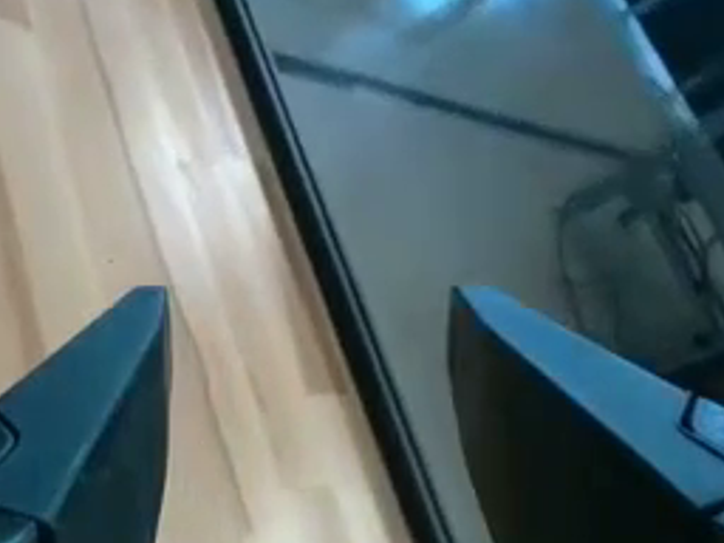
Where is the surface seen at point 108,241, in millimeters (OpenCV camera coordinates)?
(-142, -17, 506)

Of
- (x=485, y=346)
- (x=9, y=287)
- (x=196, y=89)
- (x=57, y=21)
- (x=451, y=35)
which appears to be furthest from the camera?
(x=451, y=35)

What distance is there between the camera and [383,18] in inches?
117.93

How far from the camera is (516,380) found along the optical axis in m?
0.092

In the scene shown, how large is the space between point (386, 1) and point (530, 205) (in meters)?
0.834

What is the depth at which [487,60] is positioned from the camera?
348.8cm

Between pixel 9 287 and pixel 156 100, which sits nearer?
pixel 9 287

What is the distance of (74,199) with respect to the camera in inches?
19.71

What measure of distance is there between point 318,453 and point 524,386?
18.99 inches

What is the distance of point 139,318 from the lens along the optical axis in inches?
3.72

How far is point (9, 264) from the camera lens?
448 millimetres

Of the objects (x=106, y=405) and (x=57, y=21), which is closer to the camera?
(x=106, y=405)

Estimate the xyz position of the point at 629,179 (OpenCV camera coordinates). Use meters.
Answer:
(0.903, -0.323, 3.268)

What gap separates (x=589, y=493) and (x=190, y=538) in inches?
16.21

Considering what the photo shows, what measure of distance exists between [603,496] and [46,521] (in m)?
0.044

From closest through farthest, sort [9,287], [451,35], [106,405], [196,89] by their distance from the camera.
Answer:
[106,405] < [9,287] < [196,89] < [451,35]

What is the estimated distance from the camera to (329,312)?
2.067ft

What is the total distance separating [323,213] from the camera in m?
0.654

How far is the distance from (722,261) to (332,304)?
280.3cm

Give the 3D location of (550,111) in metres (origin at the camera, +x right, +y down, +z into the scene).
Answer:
(0.732, -0.637, 3.707)

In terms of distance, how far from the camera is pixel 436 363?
90.35 inches

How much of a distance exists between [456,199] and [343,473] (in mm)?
2240

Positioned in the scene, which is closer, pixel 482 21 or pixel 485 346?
pixel 485 346
